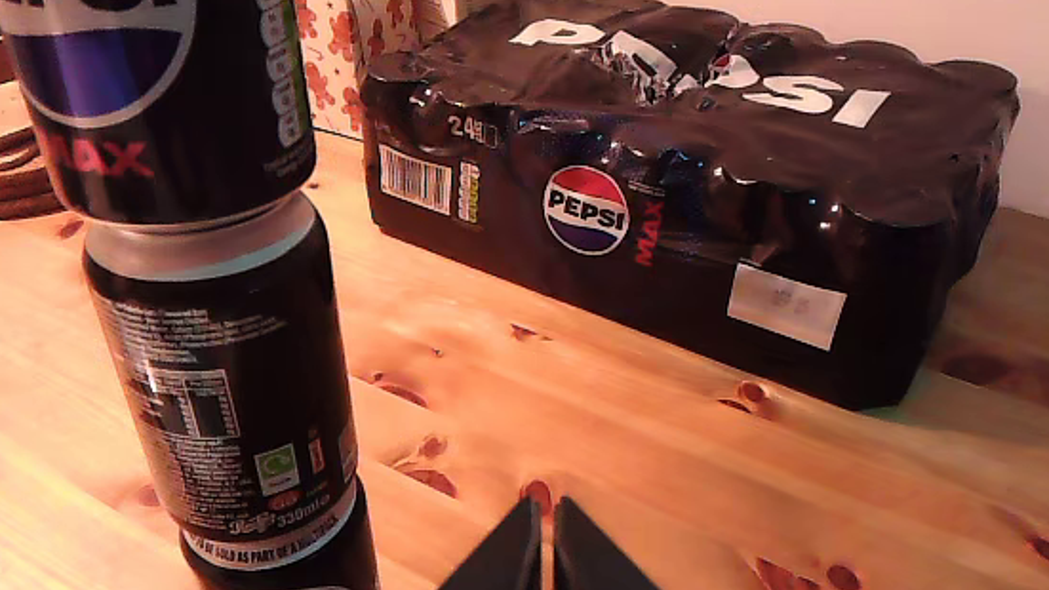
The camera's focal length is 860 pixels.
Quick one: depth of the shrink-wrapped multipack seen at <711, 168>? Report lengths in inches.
18.8in
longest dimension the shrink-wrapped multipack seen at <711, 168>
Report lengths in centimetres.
39.4cm
